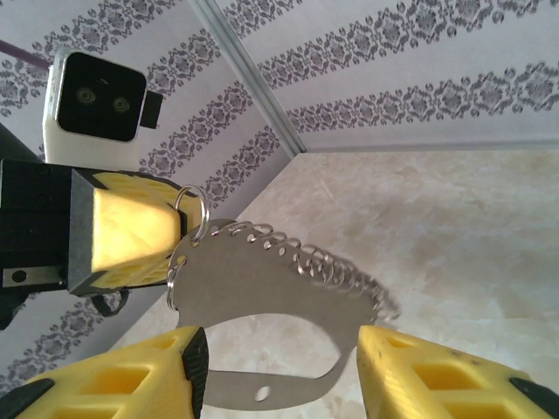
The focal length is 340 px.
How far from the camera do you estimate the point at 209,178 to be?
2.739 feet

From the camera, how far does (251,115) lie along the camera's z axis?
2.867ft

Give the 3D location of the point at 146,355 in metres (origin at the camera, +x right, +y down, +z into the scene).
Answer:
(-0.029, 0.031, 0.073)

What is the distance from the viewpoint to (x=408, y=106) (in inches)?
24.28

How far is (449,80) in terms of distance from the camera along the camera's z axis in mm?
529

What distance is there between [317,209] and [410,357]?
1.949ft

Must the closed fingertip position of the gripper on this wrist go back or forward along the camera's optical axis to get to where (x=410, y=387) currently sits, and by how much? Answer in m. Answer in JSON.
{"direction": "back", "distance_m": 0.032}

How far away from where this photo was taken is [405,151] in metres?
0.643

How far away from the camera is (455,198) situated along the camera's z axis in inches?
19.13

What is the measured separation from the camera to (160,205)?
0.142 m

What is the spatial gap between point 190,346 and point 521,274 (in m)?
0.391

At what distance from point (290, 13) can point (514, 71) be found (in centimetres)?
39.5

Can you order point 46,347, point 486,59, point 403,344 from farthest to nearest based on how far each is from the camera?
point 46,347 → point 486,59 → point 403,344

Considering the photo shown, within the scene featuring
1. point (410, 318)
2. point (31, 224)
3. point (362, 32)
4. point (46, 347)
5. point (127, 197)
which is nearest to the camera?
point (127, 197)

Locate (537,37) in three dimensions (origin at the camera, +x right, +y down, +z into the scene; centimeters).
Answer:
(31.4, -21.4, 41.4)

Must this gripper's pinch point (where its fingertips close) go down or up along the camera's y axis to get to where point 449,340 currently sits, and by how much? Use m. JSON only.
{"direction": "down", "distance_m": 0.095}

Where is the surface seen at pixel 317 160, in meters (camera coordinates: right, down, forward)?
(0.090, -0.127, 0.822)

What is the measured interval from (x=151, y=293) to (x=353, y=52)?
65.7 centimetres

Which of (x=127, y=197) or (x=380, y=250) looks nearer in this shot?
(x=127, y=197)

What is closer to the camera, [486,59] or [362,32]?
[486,59]

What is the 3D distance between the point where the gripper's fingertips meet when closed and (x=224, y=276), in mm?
57

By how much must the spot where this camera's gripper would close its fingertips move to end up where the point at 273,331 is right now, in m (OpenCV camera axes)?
(-0.009, 0.134, 0.398)

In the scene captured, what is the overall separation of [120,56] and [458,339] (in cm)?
75.6

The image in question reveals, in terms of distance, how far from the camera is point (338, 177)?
708mm

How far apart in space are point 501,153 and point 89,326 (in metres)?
0.829

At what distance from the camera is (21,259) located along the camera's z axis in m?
0.169

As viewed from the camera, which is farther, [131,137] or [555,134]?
[555,134]
